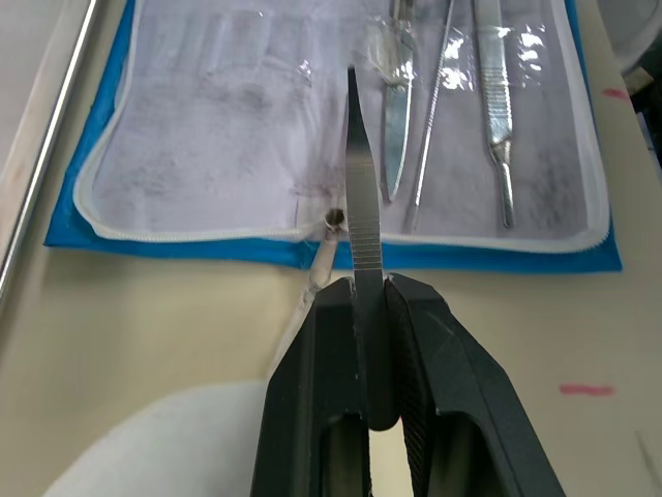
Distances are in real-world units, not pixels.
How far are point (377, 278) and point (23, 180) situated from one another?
0.146m

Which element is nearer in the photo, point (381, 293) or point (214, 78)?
point (381, 293)

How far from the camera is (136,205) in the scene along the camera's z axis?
5.49 inches

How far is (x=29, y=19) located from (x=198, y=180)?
0.411ft

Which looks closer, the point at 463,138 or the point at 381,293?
the point at 381,293

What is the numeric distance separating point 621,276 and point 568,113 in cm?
5.8

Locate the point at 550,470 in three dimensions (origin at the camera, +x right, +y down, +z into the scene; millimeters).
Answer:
(28, 29, 52)

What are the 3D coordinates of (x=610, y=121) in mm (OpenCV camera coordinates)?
(99, -45, 144)

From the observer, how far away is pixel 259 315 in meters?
0.128

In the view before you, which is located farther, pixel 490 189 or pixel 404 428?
pixel 490 189

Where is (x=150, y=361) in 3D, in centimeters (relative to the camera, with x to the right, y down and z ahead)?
(-5.5, 3.5, 12.5)

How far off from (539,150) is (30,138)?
19.2 centimetres

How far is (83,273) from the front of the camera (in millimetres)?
135

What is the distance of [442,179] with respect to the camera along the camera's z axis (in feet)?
0.445

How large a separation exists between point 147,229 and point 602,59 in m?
0.176

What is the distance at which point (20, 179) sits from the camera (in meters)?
0.156

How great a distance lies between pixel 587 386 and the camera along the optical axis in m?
0.117

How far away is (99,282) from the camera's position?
134 mm

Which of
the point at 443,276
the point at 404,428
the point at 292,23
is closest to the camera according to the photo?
the point at 404,428

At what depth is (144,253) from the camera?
13.5 cm

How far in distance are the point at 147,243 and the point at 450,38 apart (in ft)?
0.434

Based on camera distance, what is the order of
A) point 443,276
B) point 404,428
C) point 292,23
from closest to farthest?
point 404,428
point 443,276
point 292,23

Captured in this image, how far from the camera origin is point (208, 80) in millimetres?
154
